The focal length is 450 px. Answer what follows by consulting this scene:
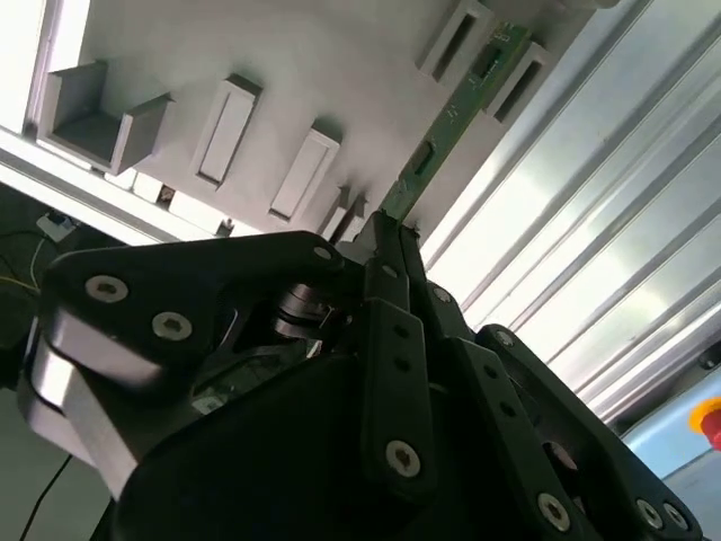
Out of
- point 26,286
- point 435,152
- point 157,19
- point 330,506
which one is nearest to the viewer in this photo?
point 330,506

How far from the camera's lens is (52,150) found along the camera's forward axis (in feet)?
0.834

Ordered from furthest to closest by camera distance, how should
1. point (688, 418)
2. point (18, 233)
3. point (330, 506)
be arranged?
point (18, 233), point (688, 418), point (330, 506)

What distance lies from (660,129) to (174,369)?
0.268 metres

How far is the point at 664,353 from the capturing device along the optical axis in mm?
314

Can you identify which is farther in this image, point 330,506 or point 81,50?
point 81,50

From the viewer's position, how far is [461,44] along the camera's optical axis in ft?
0.633

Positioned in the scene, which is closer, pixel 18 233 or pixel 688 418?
pixel 688 418

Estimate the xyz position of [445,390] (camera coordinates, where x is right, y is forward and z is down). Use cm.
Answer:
(1.9, 9.7, 2.7)

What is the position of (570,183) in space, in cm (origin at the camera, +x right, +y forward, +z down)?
(12.1, 25.3, -4.8)

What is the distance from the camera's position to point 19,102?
243mm

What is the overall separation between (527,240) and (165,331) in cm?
24.3

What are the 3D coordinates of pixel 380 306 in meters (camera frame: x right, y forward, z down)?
(0.005, 0.101, 0.009)

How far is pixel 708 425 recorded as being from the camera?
288mm

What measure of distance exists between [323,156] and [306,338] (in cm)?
14.1

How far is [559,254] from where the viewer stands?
0.909 feet

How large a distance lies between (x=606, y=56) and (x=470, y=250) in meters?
0.124

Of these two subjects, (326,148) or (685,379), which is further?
(685,379)

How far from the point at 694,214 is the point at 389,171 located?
0.599 ft

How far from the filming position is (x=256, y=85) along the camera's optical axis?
0.225m

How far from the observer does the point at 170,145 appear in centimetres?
24.4

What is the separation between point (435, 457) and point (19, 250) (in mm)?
1543

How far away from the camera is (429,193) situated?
0.253 metres
